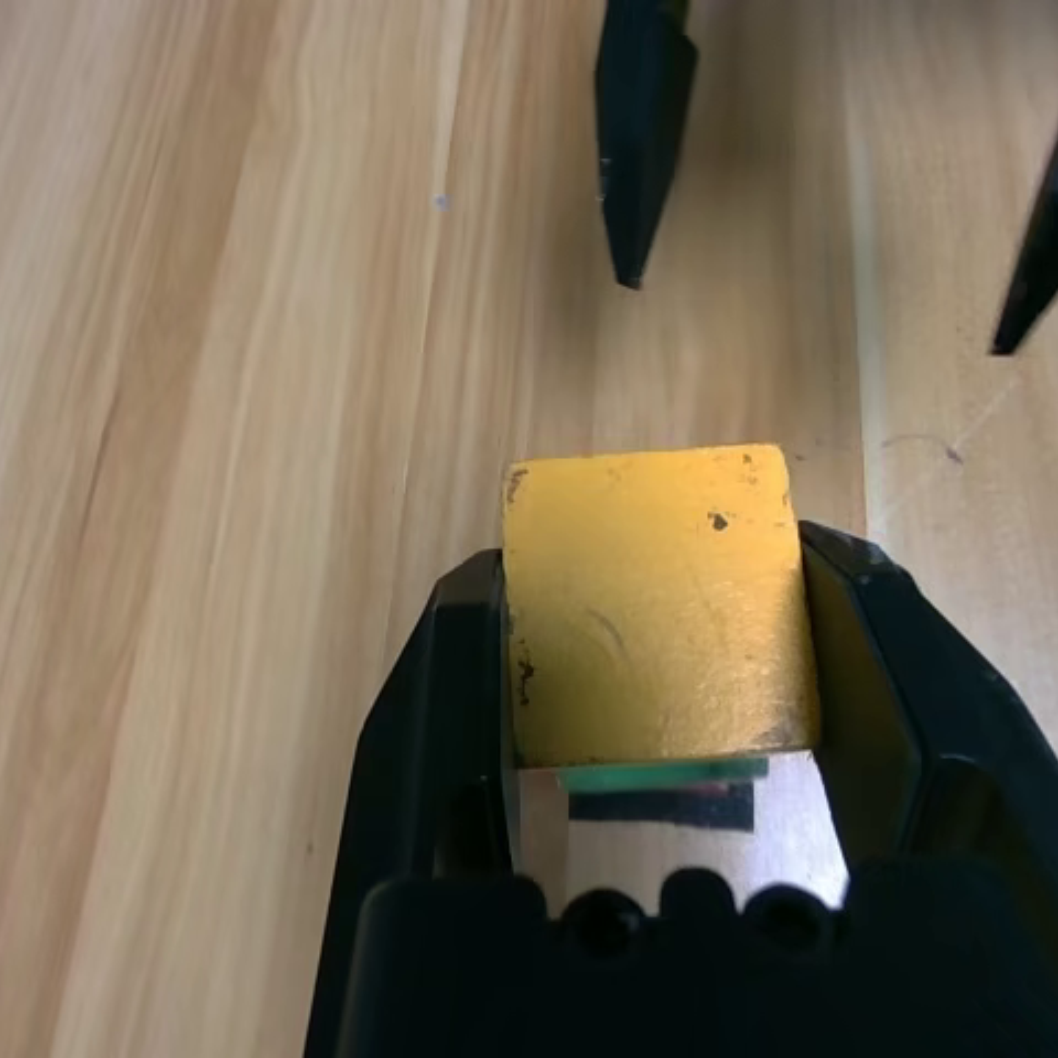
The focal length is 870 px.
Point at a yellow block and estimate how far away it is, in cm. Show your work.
Location: (653, 563)
Endpoints: (646, 454), (668, 758)
Size in pixels = √((668 − 646)² + (758 − 454)²) = 305 px
Actual size ≈ 4.1 cm
Depth = focal length × actual size / size in pixels = 870 × 4.1 / 305 = 11.7 cm
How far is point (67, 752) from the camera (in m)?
0.26
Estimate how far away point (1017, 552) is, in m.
0.24
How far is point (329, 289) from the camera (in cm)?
29.2
